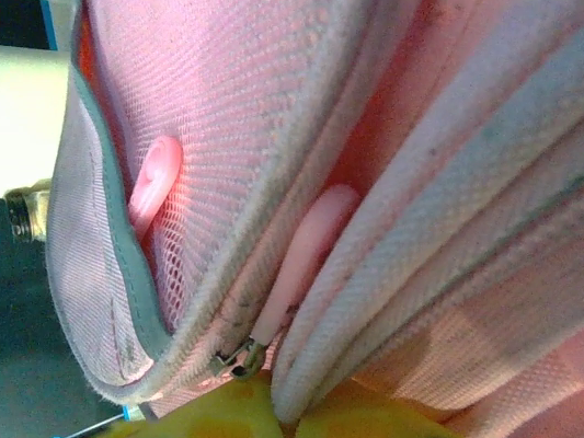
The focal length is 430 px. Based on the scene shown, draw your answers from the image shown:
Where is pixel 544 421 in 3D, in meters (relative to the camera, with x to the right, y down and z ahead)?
(0.046, 0.037, 0.077)

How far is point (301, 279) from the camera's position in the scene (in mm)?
79

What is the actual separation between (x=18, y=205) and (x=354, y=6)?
371 millimetres

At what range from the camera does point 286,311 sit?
8.1cm

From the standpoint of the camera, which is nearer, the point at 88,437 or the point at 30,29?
the point at 88,437

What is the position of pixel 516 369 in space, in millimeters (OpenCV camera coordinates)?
(38, 25, 71)

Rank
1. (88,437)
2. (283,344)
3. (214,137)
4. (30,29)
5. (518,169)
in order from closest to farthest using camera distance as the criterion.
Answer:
(518,169) < (283,344) < (214,137) < (88,437) < (30,29)

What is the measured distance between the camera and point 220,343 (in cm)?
8.9

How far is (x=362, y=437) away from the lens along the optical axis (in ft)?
0.209

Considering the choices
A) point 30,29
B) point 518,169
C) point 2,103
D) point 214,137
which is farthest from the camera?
point 30,29

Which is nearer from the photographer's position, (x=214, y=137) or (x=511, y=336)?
(x=511, y=336)

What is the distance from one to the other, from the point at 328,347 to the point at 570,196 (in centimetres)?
4.1

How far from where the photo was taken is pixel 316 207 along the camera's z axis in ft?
0.252

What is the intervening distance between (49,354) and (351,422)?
2.125 ft

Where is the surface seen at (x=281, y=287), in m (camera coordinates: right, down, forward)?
(-0.002, 0.013, 0.081)

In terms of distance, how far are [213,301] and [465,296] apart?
0.047m

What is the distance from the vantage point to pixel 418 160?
0.061 metres

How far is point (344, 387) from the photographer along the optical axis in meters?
0.080

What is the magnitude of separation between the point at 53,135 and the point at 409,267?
0.384 meters

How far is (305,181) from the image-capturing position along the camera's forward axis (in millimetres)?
77

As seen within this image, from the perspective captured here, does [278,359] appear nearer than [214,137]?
Yes

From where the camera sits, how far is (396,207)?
0.064 meters
